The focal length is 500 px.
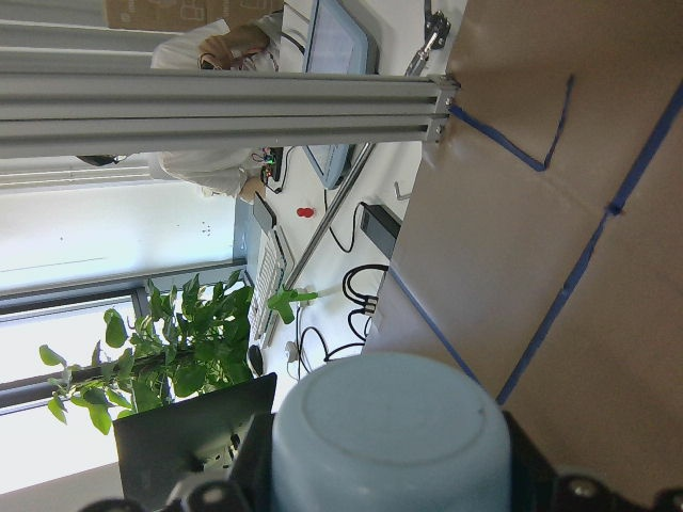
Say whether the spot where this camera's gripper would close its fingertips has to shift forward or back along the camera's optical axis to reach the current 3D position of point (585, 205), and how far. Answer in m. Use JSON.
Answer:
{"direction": "forward", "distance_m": 0.250}

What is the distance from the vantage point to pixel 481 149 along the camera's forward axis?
50.4 cm

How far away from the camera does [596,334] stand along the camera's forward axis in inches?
16.47

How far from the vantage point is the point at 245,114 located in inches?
16.96

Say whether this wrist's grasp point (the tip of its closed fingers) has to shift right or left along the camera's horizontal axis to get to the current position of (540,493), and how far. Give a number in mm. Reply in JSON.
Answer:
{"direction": "right", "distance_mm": 33}

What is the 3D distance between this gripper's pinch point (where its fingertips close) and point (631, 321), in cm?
31.3

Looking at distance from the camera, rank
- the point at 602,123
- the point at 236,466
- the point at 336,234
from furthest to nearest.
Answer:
the point at 336,234
the point at 602,123
the point at 236,466

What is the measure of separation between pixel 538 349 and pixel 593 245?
4.78 inches

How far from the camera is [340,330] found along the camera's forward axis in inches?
40.79

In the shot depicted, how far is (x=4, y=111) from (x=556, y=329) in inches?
18.88

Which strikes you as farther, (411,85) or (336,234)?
(336,234)

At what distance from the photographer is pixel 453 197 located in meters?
0.555

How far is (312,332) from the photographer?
3.854 feet

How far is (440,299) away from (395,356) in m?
0.478

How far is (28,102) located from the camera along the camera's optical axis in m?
0.357

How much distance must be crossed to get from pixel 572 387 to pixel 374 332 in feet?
1.154

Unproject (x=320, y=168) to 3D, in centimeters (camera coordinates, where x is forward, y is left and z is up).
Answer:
(96.0, 4.5, 17.0)

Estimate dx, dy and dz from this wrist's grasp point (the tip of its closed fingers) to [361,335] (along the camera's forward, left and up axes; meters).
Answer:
(0.701, -0.019, -0.080)

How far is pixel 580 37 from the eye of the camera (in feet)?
1.291

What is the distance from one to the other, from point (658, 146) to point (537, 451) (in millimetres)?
314

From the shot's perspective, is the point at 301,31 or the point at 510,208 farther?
the point at 301,31

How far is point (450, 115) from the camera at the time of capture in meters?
0.530

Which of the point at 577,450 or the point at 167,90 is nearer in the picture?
the point at 167,90

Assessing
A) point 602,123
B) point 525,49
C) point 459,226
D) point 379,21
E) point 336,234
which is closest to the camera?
point 602,123

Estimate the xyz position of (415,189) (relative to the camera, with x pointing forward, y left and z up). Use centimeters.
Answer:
(61.2, -8.9, 8.2)

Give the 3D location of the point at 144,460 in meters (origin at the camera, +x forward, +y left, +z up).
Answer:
(0.995, 0.400, -0.410)

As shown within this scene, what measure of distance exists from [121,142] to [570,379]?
17.18 inches
